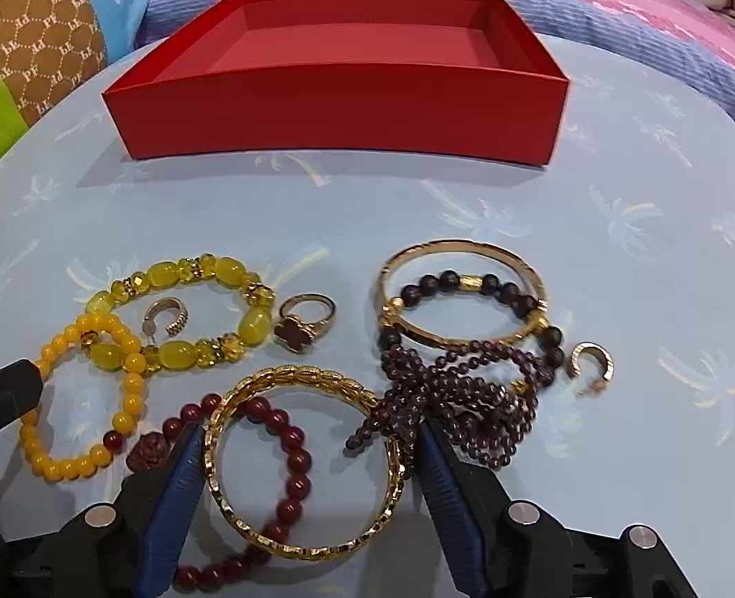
Need the closer of the spot at x=481, y=477 and the spot at x=128, y=322 to the camera. -> the spot at x=481, y=477
please estimate depth for the spot at x=94, y=320
Give it in cm. -> 14.0 cm
More than 23 cm between the camera and the spot at x=482, y=404? -> nope
I want to know how far the spot at x=535, y=154 is from the camera. Give it in cm. -> 19.9 cm
Pick the nearer of the spot at x=332, y=466 and the spot at x=523, y=160. -> the spot at x=332, y=466
Say how far the spot at x=332, y=466 is from the spot at x=481, y=477. Give it in cm. -> 5.0 cm
